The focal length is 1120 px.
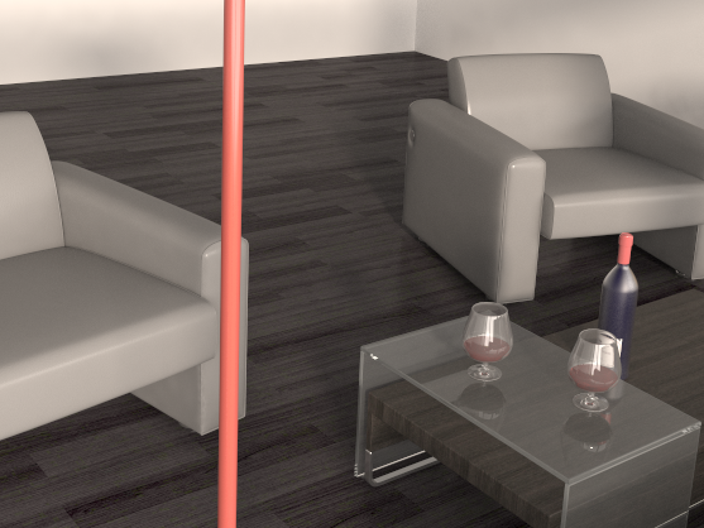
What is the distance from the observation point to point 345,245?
13.9ft

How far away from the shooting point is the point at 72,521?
2.60 m

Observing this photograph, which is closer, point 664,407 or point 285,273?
point 664,407

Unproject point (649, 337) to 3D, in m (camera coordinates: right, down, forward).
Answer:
(0.79, 0.20, 2.97)

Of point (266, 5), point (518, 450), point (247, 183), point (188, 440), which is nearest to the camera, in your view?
point (518, 450)

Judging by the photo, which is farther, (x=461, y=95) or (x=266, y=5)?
(x=266, y=5)

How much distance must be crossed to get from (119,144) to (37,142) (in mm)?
2358

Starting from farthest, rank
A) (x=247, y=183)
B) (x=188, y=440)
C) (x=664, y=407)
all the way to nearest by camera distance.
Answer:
(x=247, y=183) > (x=188, y=440) > (x=664, y=407)

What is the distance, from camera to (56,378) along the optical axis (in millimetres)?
2417

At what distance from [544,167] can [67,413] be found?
68.7 inches

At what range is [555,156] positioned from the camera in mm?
4046

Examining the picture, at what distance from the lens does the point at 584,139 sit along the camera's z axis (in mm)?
4270

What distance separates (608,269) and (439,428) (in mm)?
1811

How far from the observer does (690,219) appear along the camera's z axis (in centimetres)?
376

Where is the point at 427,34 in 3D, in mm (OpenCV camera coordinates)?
(535, -1632, 7870)

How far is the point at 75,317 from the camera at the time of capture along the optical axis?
2575mm

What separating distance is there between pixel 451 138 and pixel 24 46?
3.46m

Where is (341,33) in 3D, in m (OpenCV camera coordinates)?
(-0.07, -1.58, 7.62)

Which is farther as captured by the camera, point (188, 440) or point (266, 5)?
point (266, 5)

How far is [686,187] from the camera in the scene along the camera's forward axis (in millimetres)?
3733

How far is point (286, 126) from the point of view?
5842 millimetres

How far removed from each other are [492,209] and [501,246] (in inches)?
5.0

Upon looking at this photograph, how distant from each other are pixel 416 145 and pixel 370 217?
19.4 inches
